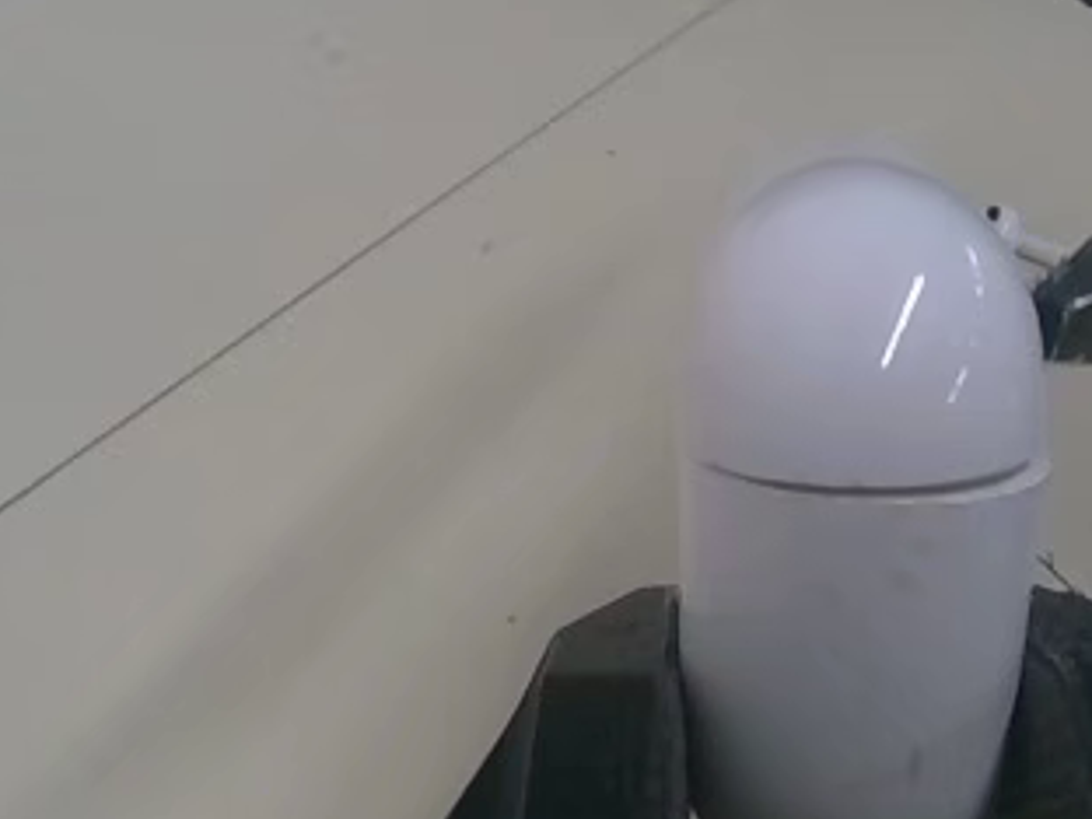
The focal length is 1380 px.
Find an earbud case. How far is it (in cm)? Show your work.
Location: (859, 659)
Opposite edges: (685, 526), (1042, 545)
Apparent span = √((1042 − 685)² + (545 − 526)²) = 358 px
Real span ≈ 2.0 cm
Distance = focal length × real span / apparent span = 1380 × 2.0 / 358 = 7.7 cm
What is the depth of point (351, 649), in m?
0.252
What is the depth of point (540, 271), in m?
0.365
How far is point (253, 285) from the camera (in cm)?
33.4
